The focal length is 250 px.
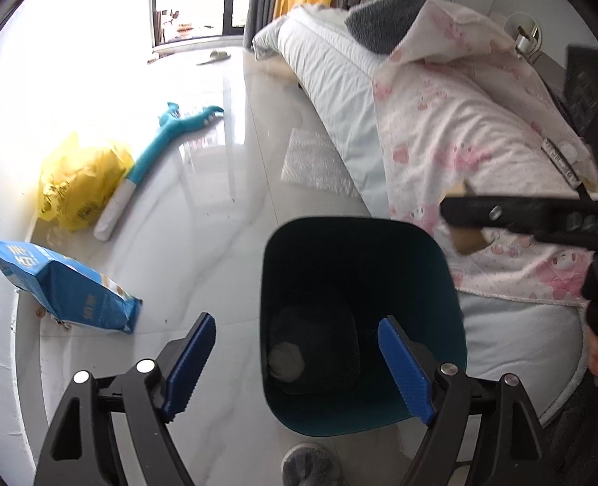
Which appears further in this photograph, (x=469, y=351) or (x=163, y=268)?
(x=163, y=268)

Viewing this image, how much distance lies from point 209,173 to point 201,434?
2.158 ft

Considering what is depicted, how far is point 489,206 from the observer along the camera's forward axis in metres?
0.099

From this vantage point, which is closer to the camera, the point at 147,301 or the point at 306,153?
the point at 147,301

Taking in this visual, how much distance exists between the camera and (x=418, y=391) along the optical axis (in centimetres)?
6.6

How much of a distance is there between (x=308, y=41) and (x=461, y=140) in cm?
63.7

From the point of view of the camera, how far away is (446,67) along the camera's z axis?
27.1 cm

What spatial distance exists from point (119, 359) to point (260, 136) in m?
0.769

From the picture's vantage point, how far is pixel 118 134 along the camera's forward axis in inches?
28.49

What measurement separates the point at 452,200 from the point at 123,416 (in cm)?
61.6

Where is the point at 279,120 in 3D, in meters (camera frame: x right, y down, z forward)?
(-0.071, -0.461, 0.846)

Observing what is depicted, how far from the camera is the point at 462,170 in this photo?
230mm

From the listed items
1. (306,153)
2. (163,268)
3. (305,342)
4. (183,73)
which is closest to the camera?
(305,342)

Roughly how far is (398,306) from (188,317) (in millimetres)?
399

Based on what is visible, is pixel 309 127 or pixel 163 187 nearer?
pixel 163 187

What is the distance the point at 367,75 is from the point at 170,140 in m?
0.663

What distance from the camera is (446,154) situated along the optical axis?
0.247 m

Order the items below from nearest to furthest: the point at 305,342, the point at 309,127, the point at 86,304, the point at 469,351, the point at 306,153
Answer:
the point at 469,351 → the point at 86,304 → the point at 305,342 → the point at 306,153 → the point at 309,127

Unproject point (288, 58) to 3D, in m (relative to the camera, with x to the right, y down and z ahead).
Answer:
(-0.038, -0.699, 0.744)

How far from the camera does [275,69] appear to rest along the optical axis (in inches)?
44.03

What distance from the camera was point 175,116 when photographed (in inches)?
29.72

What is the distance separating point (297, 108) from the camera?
2.988 ft

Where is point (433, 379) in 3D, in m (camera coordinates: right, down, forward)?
(0.047, 0.046, 0.066)
